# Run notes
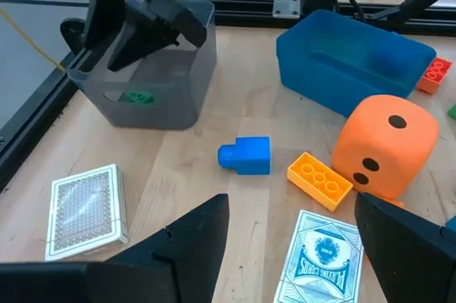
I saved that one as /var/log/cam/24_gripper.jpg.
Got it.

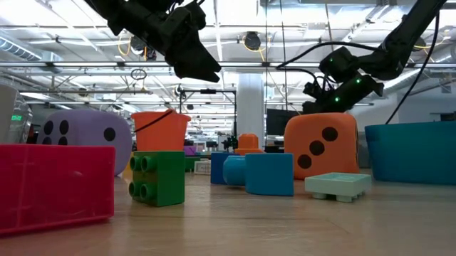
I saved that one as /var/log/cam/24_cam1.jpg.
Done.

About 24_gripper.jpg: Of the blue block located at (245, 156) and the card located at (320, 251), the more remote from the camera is the blue block.
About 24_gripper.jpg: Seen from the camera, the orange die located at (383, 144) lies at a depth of 25 cm.
